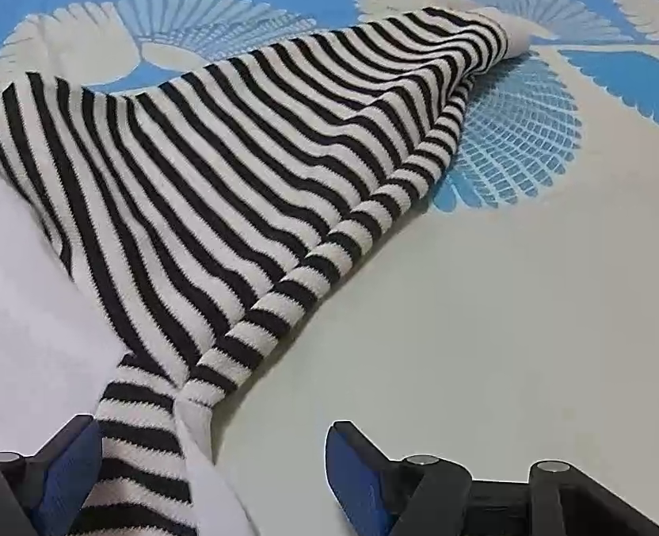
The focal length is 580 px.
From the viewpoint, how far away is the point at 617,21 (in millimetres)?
530

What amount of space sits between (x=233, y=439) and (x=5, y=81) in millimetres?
320

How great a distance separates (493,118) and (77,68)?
286mm

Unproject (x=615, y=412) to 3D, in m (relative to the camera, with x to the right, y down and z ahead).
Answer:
(0.127, 0.060, 0.232)

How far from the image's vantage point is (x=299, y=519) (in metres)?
0.192

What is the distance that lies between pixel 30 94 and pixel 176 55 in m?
0.129

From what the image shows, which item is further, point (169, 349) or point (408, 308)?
point (408, 308)

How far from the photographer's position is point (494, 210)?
308 mm

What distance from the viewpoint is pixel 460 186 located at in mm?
318

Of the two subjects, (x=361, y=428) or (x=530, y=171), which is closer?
(x=361, y=428)

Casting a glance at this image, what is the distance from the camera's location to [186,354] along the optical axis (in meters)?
0.220

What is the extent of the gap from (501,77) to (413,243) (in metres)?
0.200

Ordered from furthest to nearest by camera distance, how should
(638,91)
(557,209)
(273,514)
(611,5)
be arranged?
(611,5), (638,91), (557,209), (273,514)

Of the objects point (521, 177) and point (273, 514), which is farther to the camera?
point (521, 177)

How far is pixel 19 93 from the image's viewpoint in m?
0.289

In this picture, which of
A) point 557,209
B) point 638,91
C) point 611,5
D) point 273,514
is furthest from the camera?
point 611,5

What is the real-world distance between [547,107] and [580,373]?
0.714ft

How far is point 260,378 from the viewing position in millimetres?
228

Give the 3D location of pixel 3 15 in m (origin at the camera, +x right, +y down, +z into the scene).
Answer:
(-0.285, -0.237, 0.446)

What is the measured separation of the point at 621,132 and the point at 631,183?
0.061m

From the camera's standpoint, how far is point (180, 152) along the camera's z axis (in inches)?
11.71

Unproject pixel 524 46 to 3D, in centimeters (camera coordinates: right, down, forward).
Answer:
(16.3, -17.5, 43.6)

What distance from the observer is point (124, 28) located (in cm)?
42.0
